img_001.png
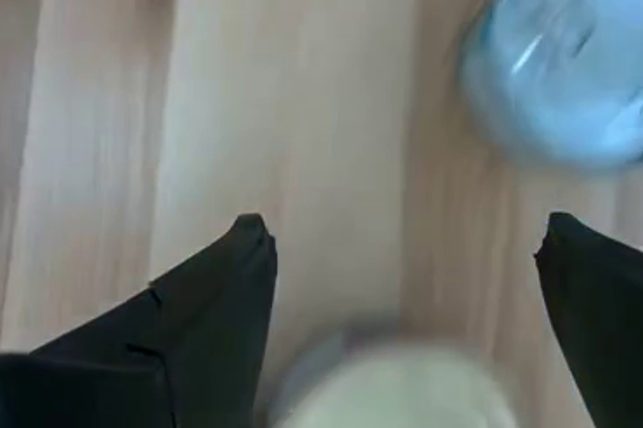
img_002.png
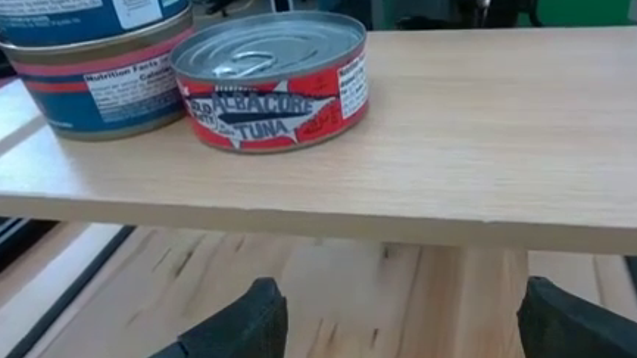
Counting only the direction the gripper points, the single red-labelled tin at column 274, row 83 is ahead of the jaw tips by 7.2 cm.
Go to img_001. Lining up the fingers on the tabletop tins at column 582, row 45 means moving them 7.1 cm to the right and 2.2 cm up.
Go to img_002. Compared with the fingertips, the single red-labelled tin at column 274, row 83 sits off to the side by 3.9 cm to the left.
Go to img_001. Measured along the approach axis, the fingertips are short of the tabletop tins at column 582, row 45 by 10.2 cm.
